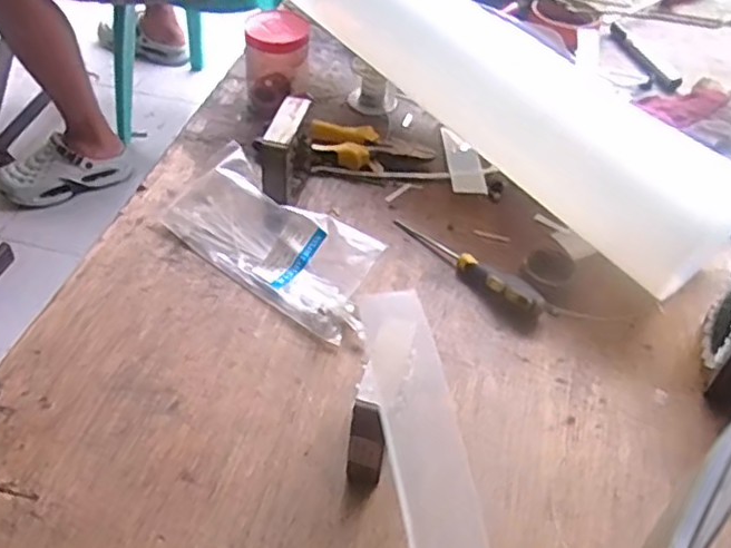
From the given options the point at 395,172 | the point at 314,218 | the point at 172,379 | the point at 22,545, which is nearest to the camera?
the point at 22,545

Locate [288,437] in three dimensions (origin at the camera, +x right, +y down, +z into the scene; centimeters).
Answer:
(-4.8, 10.2, 44.6)

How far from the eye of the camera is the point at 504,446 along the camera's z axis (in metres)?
0.453

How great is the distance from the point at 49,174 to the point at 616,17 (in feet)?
3.962

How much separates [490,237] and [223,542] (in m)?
0.323

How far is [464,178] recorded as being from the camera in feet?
2.065

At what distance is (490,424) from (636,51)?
1.841 feet

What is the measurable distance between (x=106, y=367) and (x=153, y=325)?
4.5 centimetres

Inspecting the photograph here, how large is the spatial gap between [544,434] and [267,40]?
41.0 centimetres

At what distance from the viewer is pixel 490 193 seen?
0.623 m

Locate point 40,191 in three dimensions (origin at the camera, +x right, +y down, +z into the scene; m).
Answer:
(-0.711, -0.182, 1.565)

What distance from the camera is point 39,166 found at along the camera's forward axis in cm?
155.6

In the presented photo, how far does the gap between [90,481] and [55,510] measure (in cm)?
2.4

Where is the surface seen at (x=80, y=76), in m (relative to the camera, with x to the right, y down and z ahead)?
(-0.619, -0.430, 1.555)

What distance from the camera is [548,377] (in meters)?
0.492

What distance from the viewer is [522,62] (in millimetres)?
718

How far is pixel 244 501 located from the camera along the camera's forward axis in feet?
1.365

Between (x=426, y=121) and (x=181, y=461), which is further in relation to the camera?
(x=426, y=121)

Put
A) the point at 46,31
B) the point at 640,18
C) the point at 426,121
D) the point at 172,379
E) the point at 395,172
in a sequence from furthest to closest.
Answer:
the point at 46,31, the point at 640,18, the point at 426,121, the point at 395,172, the point at 172,379

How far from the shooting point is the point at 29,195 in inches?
60.69

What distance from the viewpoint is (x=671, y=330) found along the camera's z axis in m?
0.531

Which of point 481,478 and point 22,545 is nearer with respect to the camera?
point 22,545
